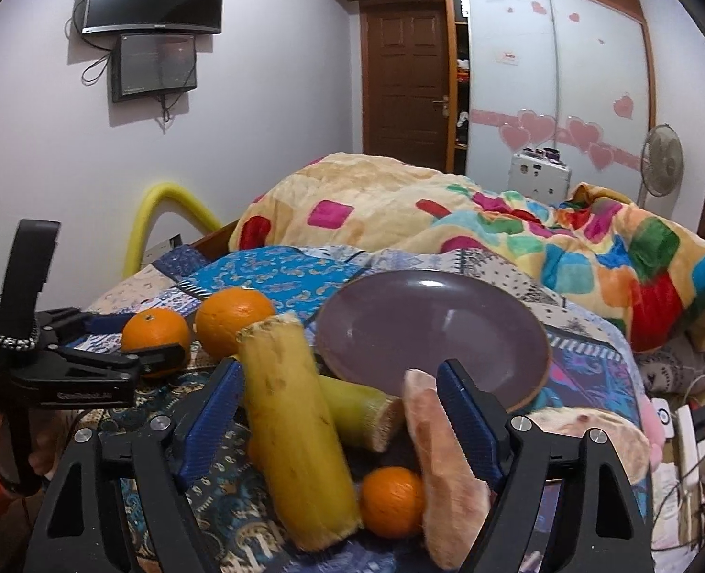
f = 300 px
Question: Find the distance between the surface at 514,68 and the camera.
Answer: around 4.3 feet

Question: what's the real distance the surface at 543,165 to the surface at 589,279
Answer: around 4.1 feet

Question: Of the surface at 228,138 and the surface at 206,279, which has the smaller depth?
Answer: the surface at 206,279

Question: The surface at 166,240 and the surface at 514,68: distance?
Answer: around 7.5 feet

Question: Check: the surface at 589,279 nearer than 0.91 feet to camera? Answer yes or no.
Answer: no

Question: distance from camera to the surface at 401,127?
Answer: around 7.8 feet

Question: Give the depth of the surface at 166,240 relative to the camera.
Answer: around 3.8 feet

